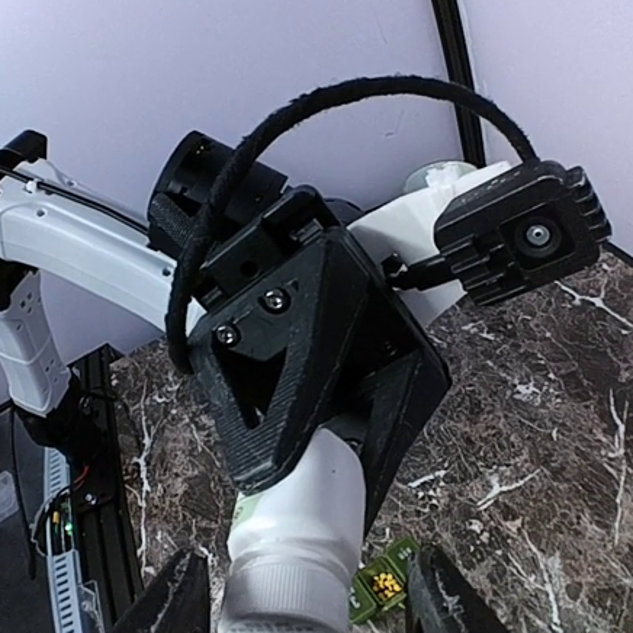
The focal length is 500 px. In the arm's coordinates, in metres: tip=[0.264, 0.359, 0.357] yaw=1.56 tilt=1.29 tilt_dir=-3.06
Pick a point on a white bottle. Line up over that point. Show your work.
White bottle: at (292, 552)
Going straight down, the gripper lands at: (307, 571)
Error right in the image ≈ 0.000 m
Error up in the image ≈ 0.001 m
Image right, in the arm's axes = (cos(yaw), sin(yaw)) = (cos(1.56), sin(1.56)) = (0.011, 1.000)
Image up, in the arm's axes = (-sin(yaw), cos(yaw)) = (-1.000, 0.011)
Move = error right * image right + error up * image up = 0.000 * (0.011, 1.000) + 0.001 * (-1.000, 0.011) = (-0.001, 0.000) m
Target = tip + move = (0.264, 0.359) + (-0.001, 0.000) = (0.263, 0.359) m
Distance to move = sqrt((-0.001)^2 + 0.000^2) = 0.001 m
Lined up to begin with (within 0.02 m)? 0.001 < 0.02, so yes
